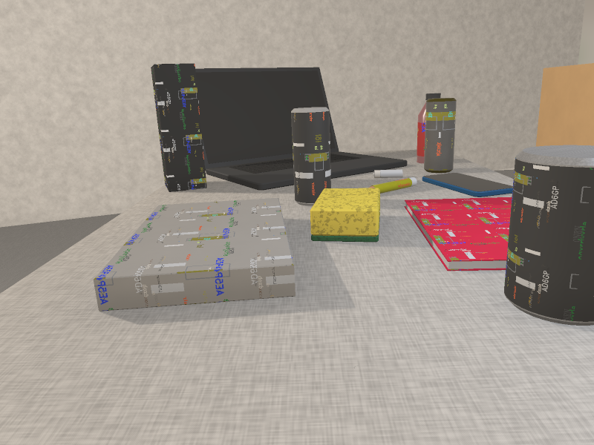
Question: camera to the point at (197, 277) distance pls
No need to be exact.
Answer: 0.35 meters

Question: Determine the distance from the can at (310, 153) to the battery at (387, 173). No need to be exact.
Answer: 0.24 meters

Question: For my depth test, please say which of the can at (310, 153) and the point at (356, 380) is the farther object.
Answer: The can at (310, 153)

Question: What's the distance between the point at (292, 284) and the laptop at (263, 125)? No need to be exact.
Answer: 0.73 meters

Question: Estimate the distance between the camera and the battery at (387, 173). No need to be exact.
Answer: 0.83 meters

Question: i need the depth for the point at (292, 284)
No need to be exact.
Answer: 0.36 meters

